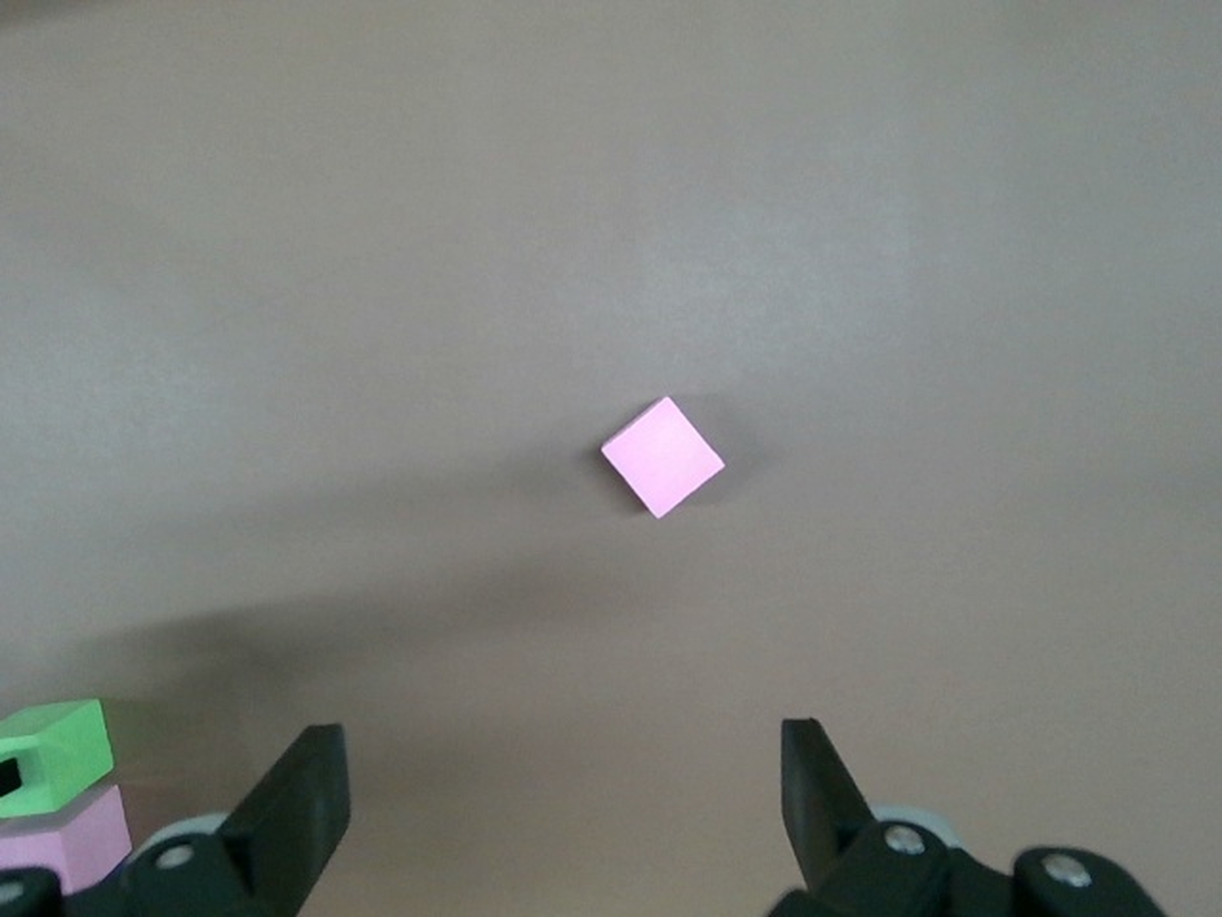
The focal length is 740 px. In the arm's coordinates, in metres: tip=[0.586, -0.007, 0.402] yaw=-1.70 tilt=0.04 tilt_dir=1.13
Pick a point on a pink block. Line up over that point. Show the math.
Pink block: pixel (663, 459)
Going straight down, the gripper lands at: (614, 483)
Offset right in the picture ≈ 0.035 m
Offset up in the picture ≈ 0.025 m
Picture right, in the arm's axes = (cos(yaw), sin(yaw)) = (cos(-1.70), sin(-1.70)) = (-0.129, -0.992)
Picture up, in the arm's axes = (-sin(yaw), cos(yaw)) = (0.992, -0.129)
Move = offset right × picture right + offset up × picture up = 0.035 × (-0.129, -0.992) + 0.025 × (0.992, -0.129) = (0.020, -0.038) m
Goal = tip + move = (0.586, -0.007) + (0.020, -0.038) = (0.606, -0.045) m
Distance to move = √(0.020² + (-0.038)²) = 0.043 m
Lined up before the move (within 0.02 m)? 0.043 ≥ 0.02, so no
